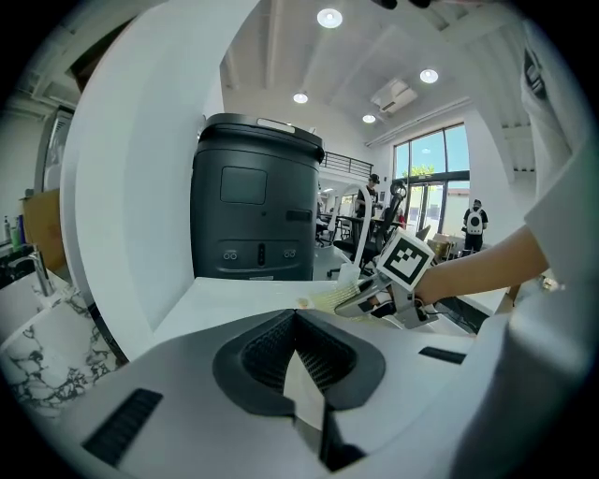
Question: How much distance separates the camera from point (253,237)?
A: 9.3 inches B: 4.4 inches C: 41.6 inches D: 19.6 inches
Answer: D

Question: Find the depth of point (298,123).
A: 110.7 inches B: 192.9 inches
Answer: B

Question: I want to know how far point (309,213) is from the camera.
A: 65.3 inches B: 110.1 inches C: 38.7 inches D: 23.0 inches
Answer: D

